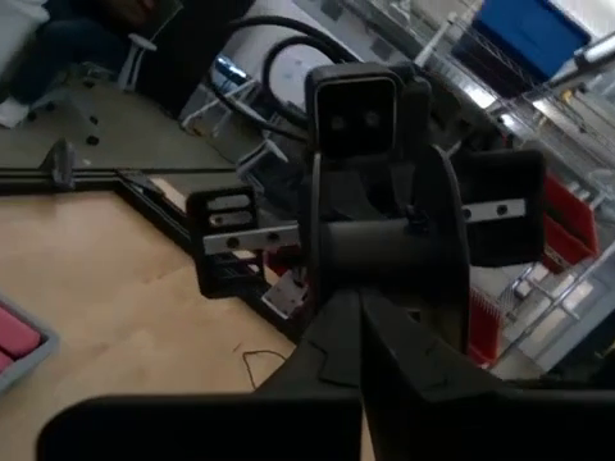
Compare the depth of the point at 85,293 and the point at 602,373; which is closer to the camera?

The point at 85,293

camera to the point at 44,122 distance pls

Around 8.2 feet

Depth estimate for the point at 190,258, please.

Around 2.1 feet

